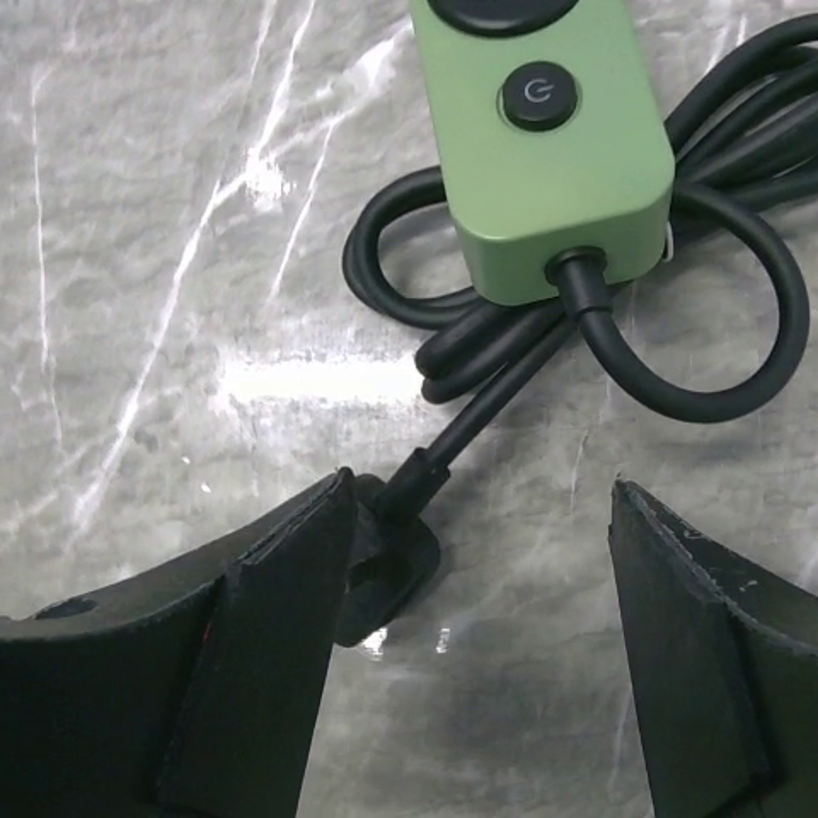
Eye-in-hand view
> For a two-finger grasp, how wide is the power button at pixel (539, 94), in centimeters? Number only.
1.6
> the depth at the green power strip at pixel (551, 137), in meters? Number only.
0.138
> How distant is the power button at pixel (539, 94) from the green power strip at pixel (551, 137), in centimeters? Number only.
0.9
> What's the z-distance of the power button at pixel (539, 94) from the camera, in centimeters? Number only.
13.8
